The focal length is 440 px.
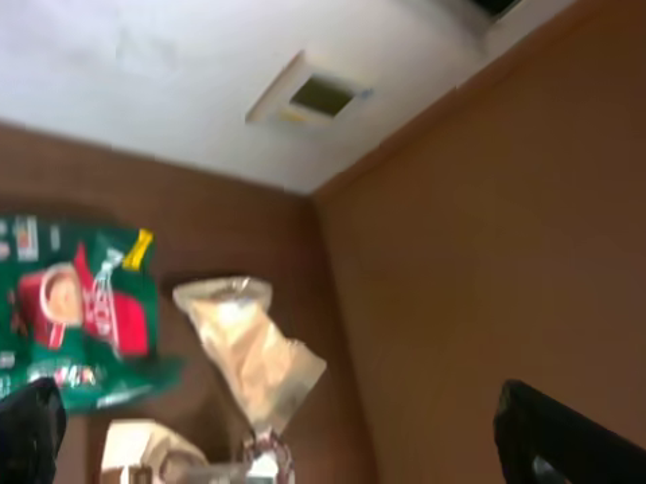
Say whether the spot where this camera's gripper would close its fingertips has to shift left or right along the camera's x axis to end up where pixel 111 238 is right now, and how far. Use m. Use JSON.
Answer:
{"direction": "left", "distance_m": 0.217}

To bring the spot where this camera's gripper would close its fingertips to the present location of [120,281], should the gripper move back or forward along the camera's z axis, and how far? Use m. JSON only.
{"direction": "forward", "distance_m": 0.377}

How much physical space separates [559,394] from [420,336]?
18.4cm

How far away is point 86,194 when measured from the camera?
1.751 feet

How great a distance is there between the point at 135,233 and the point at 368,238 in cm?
38.7

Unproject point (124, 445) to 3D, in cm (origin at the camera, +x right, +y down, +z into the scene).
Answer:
(-20.0, 20.6, 42.1)

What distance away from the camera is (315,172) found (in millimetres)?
764

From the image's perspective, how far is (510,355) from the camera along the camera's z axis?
1.820ft

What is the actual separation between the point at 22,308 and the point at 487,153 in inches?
22.82

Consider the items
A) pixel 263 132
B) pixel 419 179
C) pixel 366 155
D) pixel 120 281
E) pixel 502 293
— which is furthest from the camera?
pixel 366 155

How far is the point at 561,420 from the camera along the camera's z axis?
79 mm

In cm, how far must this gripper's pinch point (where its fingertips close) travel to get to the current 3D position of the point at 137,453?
42.4

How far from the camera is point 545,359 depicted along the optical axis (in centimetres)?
52.7

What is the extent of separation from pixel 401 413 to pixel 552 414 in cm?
60.8

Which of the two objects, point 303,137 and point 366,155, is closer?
point 303,137

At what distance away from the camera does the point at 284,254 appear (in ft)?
2.357

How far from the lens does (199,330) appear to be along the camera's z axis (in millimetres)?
541

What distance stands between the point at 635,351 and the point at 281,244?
474 millimetres

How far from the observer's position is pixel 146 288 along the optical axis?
49.3 cm

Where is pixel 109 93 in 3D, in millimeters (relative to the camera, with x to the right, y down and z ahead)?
(-259, -181, 507)

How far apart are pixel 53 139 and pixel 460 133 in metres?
0.561

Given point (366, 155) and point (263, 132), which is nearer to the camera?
point (263, 132)

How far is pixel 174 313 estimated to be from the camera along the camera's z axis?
0.544 m

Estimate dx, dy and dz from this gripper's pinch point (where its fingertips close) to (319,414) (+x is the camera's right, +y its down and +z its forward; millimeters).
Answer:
(4, 213, 533)

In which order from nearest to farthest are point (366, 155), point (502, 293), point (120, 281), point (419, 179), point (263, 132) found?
point (120, 281), point (502, 293), point (263, 132), point (419, 179), point (366, 155)

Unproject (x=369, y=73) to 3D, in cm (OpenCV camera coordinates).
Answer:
(5.9, -22.0, 57.6)

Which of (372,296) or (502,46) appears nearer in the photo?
(502,46)
